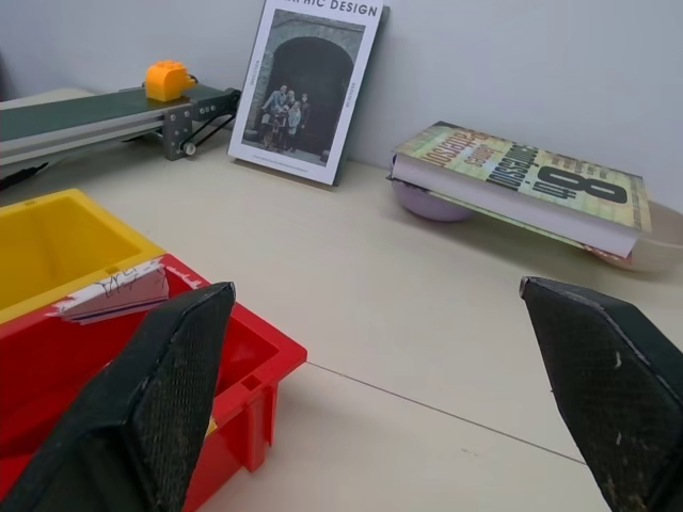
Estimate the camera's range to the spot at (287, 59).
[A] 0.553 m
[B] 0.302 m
A
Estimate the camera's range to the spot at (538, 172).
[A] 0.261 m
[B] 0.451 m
B
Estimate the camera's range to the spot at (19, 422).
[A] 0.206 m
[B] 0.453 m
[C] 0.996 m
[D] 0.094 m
A
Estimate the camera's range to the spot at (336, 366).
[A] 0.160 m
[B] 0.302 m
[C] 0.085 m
B
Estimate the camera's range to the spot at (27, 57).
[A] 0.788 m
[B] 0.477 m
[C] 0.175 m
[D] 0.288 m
A
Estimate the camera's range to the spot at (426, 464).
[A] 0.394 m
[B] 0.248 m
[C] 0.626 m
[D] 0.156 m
B
